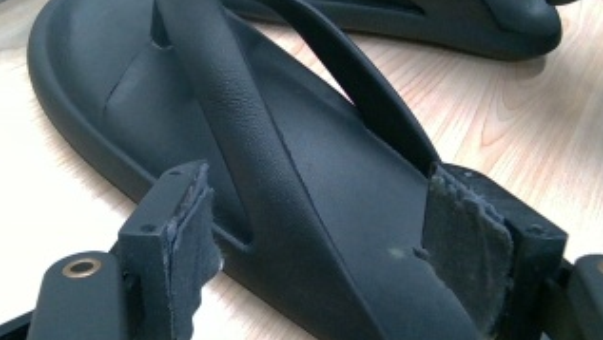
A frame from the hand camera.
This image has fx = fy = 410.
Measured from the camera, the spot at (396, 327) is 15.5 centimeters away.
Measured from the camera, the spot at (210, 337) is 15.9 centimeters away.
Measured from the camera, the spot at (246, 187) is 14.9 centimeters away.
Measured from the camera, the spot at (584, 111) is 31.1 centimeters away.
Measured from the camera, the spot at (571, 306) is 6.9 centimeters away.
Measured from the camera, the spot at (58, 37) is 18.9 centimeters away.
